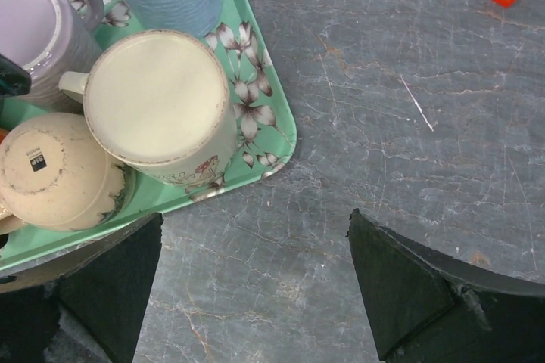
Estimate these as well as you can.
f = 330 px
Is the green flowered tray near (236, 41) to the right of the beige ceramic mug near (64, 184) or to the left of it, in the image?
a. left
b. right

b

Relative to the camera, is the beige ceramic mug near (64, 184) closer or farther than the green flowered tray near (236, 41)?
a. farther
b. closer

b

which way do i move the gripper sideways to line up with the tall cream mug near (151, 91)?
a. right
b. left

b

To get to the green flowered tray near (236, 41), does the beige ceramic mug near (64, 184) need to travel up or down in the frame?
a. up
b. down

a

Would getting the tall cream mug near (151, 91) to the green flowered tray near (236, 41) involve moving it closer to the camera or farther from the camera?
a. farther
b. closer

a

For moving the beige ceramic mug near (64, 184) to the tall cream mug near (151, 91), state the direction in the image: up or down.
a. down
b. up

b

